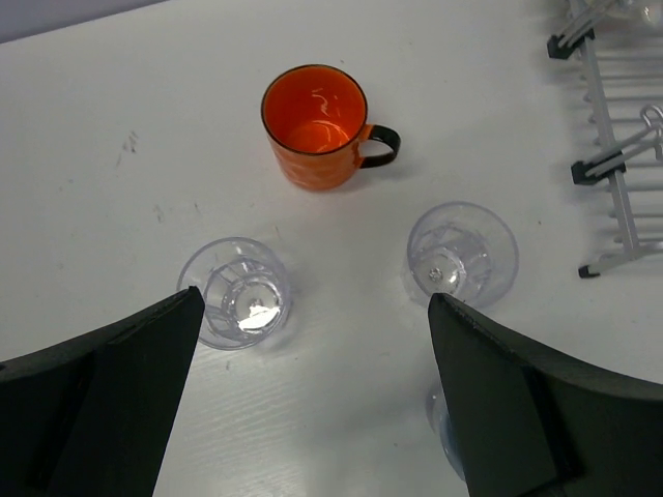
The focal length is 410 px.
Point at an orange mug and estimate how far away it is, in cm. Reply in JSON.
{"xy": [314, 111], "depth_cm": 39.4}
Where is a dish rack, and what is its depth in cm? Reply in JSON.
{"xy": [620, 56], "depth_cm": 44.7}
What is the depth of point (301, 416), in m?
0.357
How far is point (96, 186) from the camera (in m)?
0.416
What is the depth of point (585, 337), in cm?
37.2
